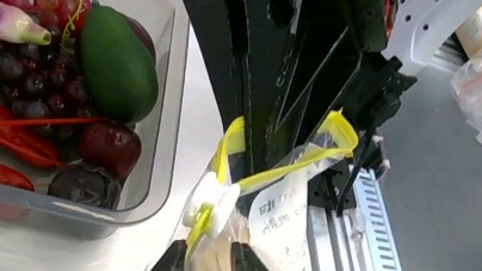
Prompt: Compared with the spot now at the image centre, does the green avocado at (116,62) slip out of the picture later or earlier when the camera turns left?
Response: Later.

Prompt: With the picture turned half a revolution, where would the green avocado lie relative to the gripper, left or right?
Response: Right.

